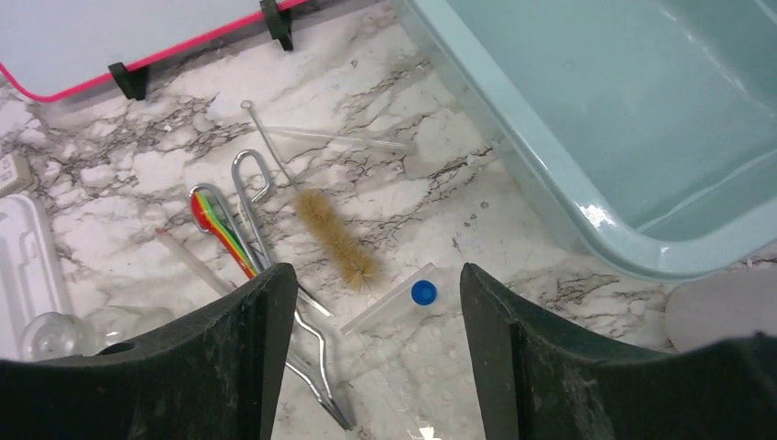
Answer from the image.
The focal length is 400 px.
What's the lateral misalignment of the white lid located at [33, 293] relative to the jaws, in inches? Roughly 12.2in to the left.
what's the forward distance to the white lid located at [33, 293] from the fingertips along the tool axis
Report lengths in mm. Roughly 94mm ahead of the tips.
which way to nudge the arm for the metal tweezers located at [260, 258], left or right Confirmed: left.
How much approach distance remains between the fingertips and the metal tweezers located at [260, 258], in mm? 102mm in the pointing direction.
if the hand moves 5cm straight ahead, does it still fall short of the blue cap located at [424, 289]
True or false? false
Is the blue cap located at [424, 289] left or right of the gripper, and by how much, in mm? Looks like 22mm to the right.
